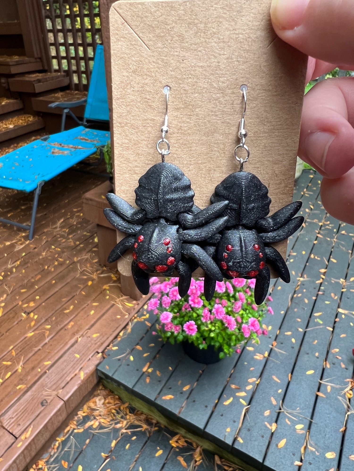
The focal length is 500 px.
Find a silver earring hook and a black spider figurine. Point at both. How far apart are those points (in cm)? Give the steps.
Silver earring hook: pixel (242, 131), depth ≈ 14.6 cm
Black spider figurine: pixel (164, 228), depth ≈ 14.4 cm
Offset across the image ≈ 3.6 cm
Depth offset = 14.6 − 14.4 = 0.2 cm
Distance = √(offset across the image² + depth offset²) = √(3.6² + 0.2²) = 3.6 cm
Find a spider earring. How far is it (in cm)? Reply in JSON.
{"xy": [249, 226], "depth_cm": 14.9}
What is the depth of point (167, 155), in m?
0.151
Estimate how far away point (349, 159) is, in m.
0.145
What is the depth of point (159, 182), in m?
0.143
